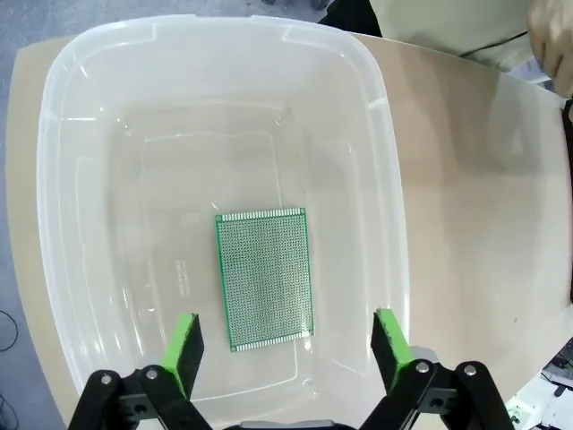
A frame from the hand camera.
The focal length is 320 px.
### Between the surface at (243, 373) and the surface at (392, 209), what's the distance? Tell me briefly.
roughly 19.3 centimetres

### What's the distance to the surface at (308, 221) from the camera position? Tell me briefly.
That's 28.3 centimetres.

### What depth does the camera see the surface at (298, 297) at? Tell me briefly.
The camera is 28.1 centimetres from the surface at (298, 297).

### Where along the depth axis is the surface at (392, 209), counting from the camera? Tell me briefly.
It's about 19.9 centimetres away.

### Give an estimate of the distance between the surface at (535, 249) and the surface at (47, 24). Tell me briefly.
About 161.8 centimetres apart.

### Range to the surface at (47, 24)? Tell me briefly.
Estimated at 83.0 centimetres.

### The surface at (243, 373) is how far from the camera? Tell me briefly.
Its depth is about 26.8 centimetres.

